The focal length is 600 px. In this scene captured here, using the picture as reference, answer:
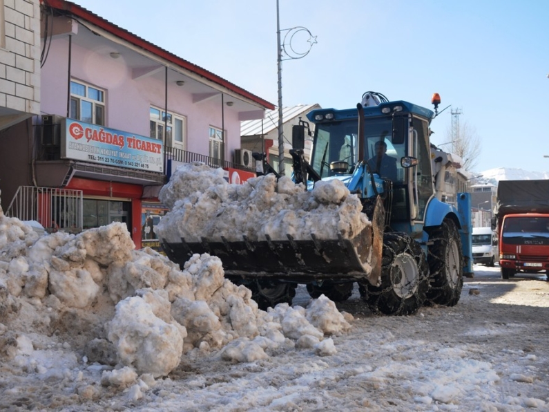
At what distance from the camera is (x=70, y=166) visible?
13.6m

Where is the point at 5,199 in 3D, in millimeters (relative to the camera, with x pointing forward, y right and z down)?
(13962, -6349, -155)

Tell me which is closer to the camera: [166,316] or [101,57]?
[166,316]

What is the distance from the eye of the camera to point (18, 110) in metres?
12.0

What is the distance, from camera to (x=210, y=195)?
755 centimetres

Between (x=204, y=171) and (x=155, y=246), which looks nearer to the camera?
(x=204, y=171)

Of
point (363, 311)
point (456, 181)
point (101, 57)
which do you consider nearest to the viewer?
point (363, 311)

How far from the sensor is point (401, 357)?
517 cm

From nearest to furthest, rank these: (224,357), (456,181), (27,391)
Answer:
(27,391) → (224,357) → (456,181)

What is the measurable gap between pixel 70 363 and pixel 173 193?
4059 millimetres

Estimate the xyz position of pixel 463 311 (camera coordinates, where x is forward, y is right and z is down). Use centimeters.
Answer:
(877, 278, 155)

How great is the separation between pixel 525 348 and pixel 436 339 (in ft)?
2.74

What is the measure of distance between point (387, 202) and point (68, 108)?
29.9ft

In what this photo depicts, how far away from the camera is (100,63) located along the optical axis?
16.2 meters

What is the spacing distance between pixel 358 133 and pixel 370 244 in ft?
7.46

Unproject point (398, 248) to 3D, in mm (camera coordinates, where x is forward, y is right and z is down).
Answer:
(7416, 1545, 528)

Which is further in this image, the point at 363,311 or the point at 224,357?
the point at 363,311

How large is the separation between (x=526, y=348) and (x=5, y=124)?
10.9 m

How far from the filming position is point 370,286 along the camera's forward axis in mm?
7310

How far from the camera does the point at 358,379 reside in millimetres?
4394

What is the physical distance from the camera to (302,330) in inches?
225

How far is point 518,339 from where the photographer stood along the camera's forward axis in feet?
20.9

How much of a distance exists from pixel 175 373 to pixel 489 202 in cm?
5683
